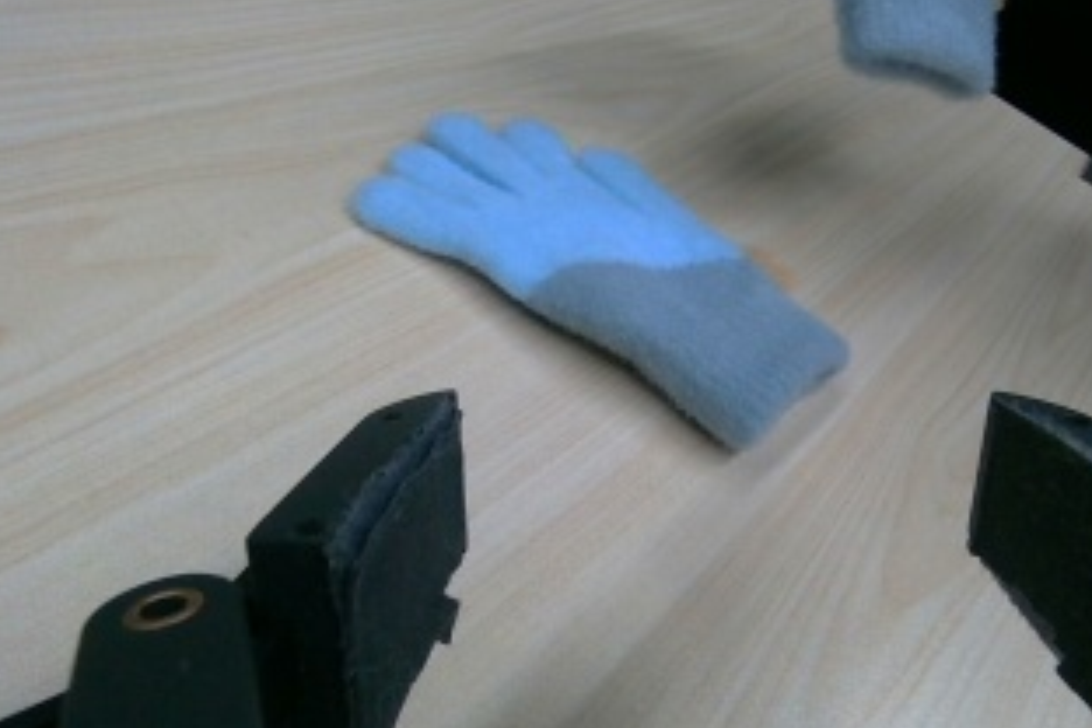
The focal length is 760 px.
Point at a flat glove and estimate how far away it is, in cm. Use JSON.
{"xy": [603, 260], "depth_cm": 20.1}
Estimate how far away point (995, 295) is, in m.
0.281
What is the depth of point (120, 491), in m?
0.135
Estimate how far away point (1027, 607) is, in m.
0.090
